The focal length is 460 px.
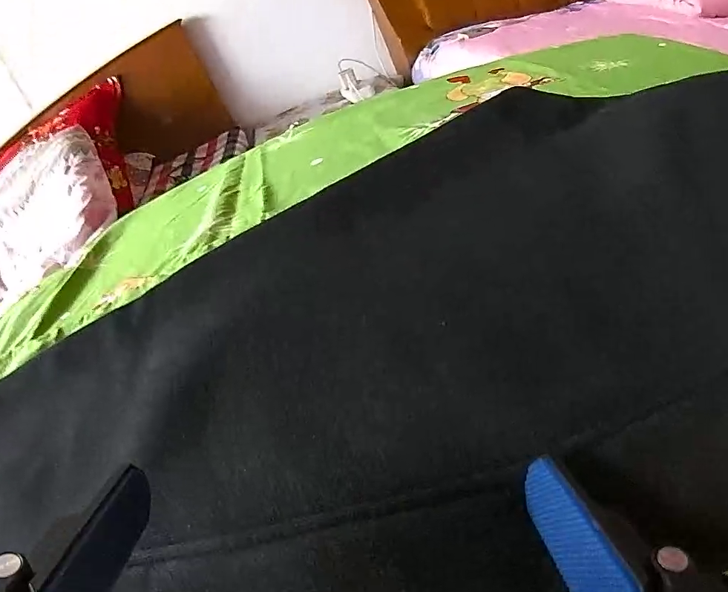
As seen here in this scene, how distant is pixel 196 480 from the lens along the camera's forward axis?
0.483ft

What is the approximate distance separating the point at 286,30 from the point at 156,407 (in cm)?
155.3

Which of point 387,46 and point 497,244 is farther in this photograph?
point 387,46

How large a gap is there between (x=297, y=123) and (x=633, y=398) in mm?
1388

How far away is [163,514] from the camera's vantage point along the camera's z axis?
5.53 inches

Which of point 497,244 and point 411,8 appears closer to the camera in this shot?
point 497,244

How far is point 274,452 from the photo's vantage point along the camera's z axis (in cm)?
14.7

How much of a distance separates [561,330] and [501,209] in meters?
0.084

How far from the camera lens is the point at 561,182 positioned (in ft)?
0.727

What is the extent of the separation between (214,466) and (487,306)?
0.381 ft

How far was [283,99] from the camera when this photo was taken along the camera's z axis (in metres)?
1.520

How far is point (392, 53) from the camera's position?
4.816ft

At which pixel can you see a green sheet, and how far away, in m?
(266, 178), 0.437 m

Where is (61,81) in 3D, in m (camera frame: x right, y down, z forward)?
(-1.062, -0.809, 1.258)

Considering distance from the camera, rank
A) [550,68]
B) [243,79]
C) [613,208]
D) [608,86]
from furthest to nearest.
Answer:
1. [243,79]
2. [550,68]
3. [608,86]
4. [613,208]

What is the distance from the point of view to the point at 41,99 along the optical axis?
4.156ft

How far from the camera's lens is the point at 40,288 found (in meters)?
0.438

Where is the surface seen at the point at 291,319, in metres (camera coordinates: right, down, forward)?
(-0.031, 0.010, 0.195)
